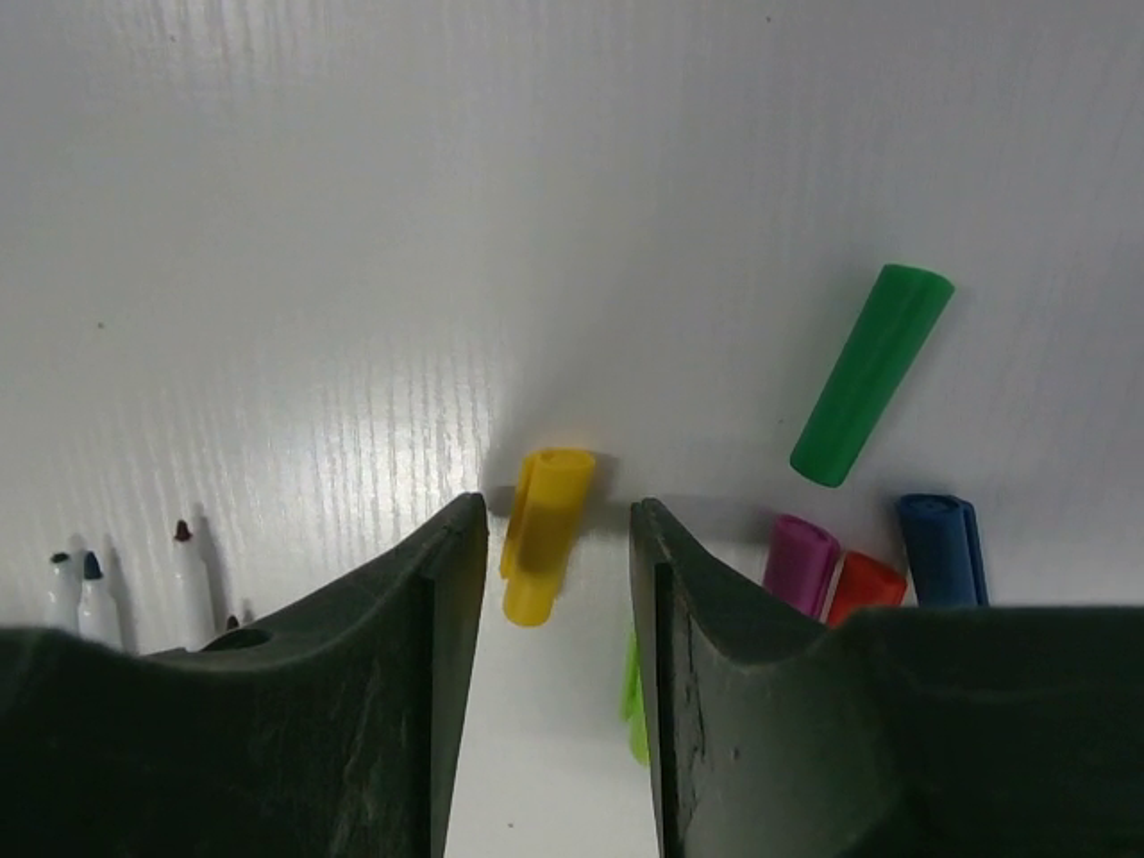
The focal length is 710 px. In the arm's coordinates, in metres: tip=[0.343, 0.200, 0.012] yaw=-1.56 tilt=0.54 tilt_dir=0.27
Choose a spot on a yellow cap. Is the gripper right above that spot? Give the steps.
Yellow cap: at (555, 481)
Going straight down, the gripper lands at: (570, 503)
Error right in the picture ≈ -0.002 m
Error up in the picture ≈ 0.007 m
Picture right, in the arm's axes = (cos(yaw), sin(yaw)) = (cos(-1.56), sin(-1.56)) = (0.011, -1.000)
Picture up, in the arm's axes = (-sin(yaw), cos(yaw)) = (1.000, 0.011)
Move = error right * picture right + error up * picture up = -0.002 * (0.011, -1.000) + 0.007 * (1.000, 0.011) = (0.007, 0.002) m
Target = tip + move = (0.343, 0.200) + (0.007, 0.002) = (0.350, 0.202) m
Distance to move = sqrt(0.007^2 + 0.002^2) = 0.007 m
Lined up (within 0.02 m)? 0.007 < 0.02, so yes
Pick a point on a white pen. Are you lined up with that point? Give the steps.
White pen: at (97, 606)
Going straight down, the gripper lands at: (570, 503)
Error right in the picture ≈ -0.118 m
Error up in the picture ≈ -0.037 m
Picture right, in the arm's axes = (cos(yaw), sin(yaw)) = (cos(-1.56), sin(-1.56)) = (0.011, -1.000)
Picture up, in the arm's axes = (-sin(yaw), cos(yaw)) = (1.000, 0.011)
Move = error right * picture right + error up * picture up = -0.118 * (0.011, -1.000) + (-0.037) * (1.000, 0.011) = (-0.038, 0.118) m
Target = tip + move = (0.343, 0.200) + (-0.038, 0.118) = (0.305, 0.318) m
Distance to move = sqrt((-0.038)^2 + 0.118^2) = 0.124 m
Lined up (within 0.02 m)? 0.124 >= 0.02, so no
